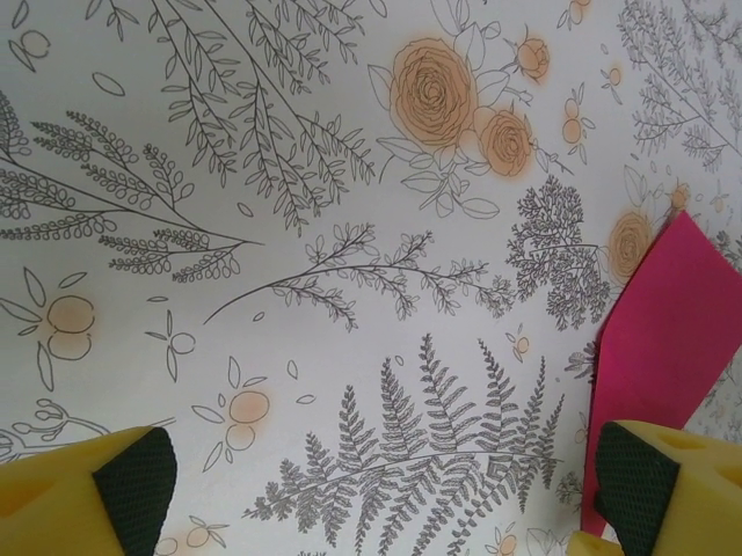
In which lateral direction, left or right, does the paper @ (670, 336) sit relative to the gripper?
Right

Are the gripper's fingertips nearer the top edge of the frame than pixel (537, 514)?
Yes

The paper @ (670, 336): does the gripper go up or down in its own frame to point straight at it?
Down

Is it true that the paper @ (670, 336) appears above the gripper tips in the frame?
Yes

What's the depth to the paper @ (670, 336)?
About 10.5 inches

